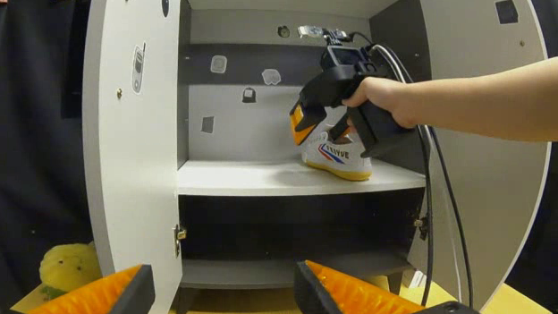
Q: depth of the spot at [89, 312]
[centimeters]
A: Around 8.1 cm
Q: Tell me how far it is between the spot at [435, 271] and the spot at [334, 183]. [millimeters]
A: Around 283 mm
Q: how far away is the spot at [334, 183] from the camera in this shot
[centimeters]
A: Around 49.0 cm
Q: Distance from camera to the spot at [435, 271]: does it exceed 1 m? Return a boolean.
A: False
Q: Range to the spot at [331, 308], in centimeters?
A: Around 10.3 cm
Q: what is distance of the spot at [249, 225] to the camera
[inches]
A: Around 27.9 in
